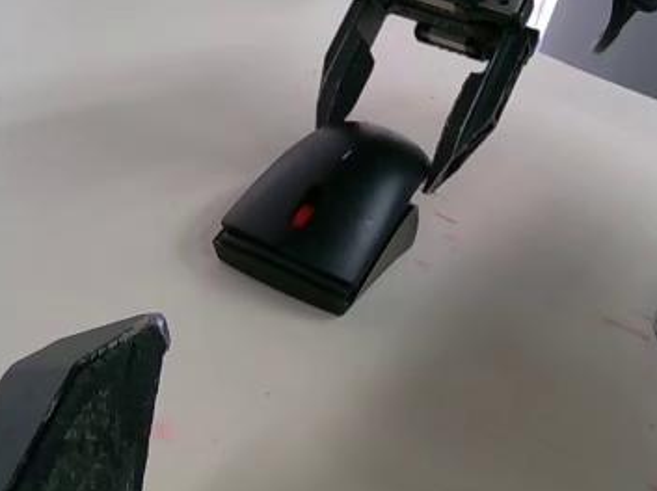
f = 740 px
Estimate how far from the lens point (399, 199) is. (Unit: cm) No need to be exact. Tell me briefly.
Measured from the camera, point (399, 199) is 29 cm away.
How much distance separates the camera from point (531, 356), in cm? No need to be exact. Tell me briefly.
The z-distance from the camera to point (531, 356) is 26 cm.
distance camera point (375, 278)
(Unit: cm) No need to be exact. Tell me briefly.
The range from the camera to point (375, 278) is 27 cm.
Give me the range from the camera to point (15, 462). (Unit: cm) No need to be exact. Tell me briefly.
Point (15, 462) lies at roughly 6 cm from the camera.
What is the depth value of point (525, 333), in cm? No need to be exact. Tell me briefly.
The z-distance from the camera to point (525, 333) is 28 cm.
Quick one: depth of point (518, 331), in cm? No need to be exact. Tell me briefly.
The estimated depth of point (518, 331) from the camera is 28 cm.
